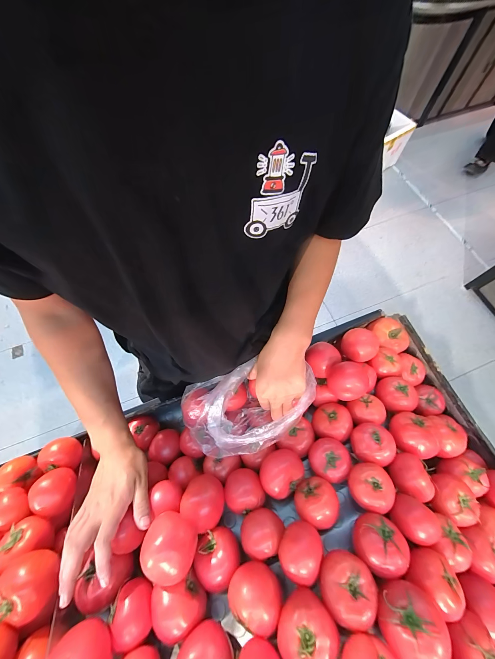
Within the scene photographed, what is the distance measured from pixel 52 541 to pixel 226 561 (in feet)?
0.901

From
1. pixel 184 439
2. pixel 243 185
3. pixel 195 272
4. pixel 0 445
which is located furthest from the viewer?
pixel 0 445

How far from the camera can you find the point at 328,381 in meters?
0.465

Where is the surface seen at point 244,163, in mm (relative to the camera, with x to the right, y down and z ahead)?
(-2, -131, 190)

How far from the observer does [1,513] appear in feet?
1.240

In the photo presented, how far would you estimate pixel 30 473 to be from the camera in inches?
17.43

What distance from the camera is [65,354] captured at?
375mm

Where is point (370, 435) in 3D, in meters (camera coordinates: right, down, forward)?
(0.209, 0.181, 0.408)

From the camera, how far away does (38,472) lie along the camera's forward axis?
452mm

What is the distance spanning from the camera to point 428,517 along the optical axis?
0.338 meters

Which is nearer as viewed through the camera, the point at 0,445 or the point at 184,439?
the point at 184,439

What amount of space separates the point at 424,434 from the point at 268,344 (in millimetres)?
307

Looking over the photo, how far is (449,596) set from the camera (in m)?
0.293

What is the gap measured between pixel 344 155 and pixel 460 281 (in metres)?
1.941

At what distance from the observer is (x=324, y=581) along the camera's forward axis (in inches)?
11.93

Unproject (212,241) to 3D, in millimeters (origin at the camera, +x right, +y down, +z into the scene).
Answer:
(-33, -82, 223)

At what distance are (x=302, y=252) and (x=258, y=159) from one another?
0.223 metres

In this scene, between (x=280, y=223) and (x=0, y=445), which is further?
(x=0, y=445)

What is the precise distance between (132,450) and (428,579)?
0.443 metres

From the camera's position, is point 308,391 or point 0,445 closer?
point 308,391

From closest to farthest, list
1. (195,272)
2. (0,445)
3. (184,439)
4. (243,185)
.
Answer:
(243,185) → (195,272) → (184,439) → (0,445)

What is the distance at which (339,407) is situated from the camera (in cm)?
45.6
